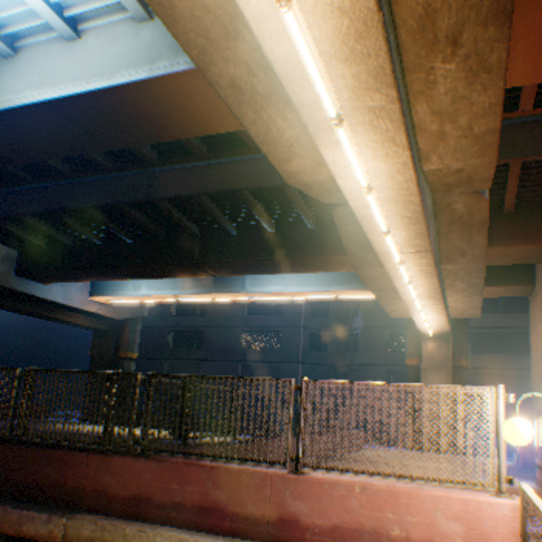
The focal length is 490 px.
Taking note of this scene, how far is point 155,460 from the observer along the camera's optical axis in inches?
276

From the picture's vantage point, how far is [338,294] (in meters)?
25.2

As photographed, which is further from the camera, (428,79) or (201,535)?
(428,79)

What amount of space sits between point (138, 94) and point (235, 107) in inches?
97.5

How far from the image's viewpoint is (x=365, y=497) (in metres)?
5.84

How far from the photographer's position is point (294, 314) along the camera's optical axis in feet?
137

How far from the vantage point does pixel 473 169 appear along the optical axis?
10.6m

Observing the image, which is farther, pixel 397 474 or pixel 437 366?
pixel 437 366

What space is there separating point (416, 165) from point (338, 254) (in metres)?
9.81

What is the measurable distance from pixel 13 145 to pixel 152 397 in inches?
330

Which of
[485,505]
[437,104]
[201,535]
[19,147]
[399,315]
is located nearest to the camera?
[485,505]

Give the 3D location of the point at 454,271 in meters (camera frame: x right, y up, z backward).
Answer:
(6.38, -0.07, -17.17)

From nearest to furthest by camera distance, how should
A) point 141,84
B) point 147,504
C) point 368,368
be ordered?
1. point 147,504
2. point 141,84
3. point 368,368

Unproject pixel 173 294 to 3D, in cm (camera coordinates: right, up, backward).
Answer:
(-551, -143, -2803)

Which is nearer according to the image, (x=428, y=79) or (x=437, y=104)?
(x=428, y=79)

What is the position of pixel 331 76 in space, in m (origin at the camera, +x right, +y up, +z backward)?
(0.81, 2.58, -6.89)

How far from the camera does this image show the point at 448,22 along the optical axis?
21.9 ft

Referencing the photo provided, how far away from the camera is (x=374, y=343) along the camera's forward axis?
3867cm

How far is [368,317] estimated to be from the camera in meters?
39.4

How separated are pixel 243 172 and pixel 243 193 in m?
0.74

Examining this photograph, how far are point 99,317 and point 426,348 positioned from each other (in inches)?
806

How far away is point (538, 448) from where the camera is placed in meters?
14.0

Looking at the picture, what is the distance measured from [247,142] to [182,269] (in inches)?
373
